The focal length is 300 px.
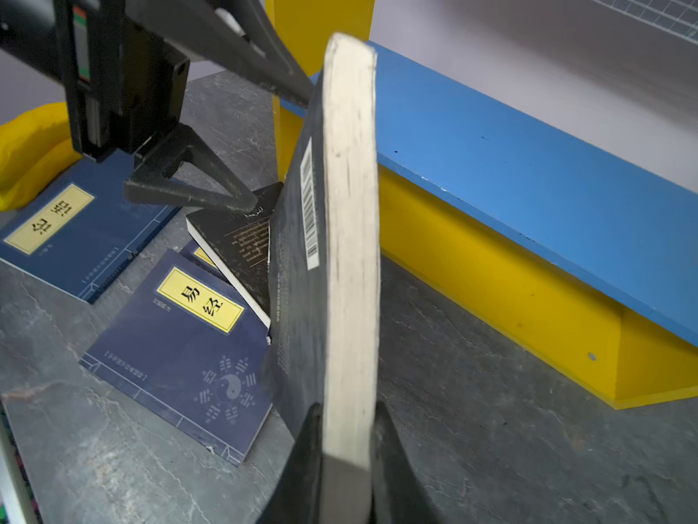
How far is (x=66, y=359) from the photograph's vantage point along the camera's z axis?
298 millimetres

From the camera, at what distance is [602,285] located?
265 millimetres

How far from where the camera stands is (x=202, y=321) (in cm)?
31.7

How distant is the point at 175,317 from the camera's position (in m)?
0.314

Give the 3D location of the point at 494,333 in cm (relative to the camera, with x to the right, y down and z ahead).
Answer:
(18.4, 8.4, 38.0)

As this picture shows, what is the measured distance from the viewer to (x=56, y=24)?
11.7 centimetres

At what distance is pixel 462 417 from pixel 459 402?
0.045 feet

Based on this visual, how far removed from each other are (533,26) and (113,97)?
557 millimetres

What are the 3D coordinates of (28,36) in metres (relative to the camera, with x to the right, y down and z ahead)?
(-0.146, -0.096, 0.127)

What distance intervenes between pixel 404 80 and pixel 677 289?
1.144ft

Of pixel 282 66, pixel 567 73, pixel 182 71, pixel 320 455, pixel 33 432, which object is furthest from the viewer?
pixel 567 73

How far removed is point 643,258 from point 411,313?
22.8 centimetres

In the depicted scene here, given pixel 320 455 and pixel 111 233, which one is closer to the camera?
pixel 320 455

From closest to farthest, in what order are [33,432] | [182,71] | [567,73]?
[182,71] < [33,432] < [567,73]

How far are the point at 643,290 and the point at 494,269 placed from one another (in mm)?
165

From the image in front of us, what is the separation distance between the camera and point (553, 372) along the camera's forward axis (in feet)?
1.199

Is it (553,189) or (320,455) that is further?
(553,189)

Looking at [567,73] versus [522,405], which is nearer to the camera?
[522,405]

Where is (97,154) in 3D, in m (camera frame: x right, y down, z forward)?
(-0.148, -0.059, 0.168)

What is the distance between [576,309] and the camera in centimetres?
40.1

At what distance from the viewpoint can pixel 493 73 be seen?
1.660ft

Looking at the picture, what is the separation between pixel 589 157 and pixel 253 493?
490 millimetres

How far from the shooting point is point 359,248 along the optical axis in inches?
2.74
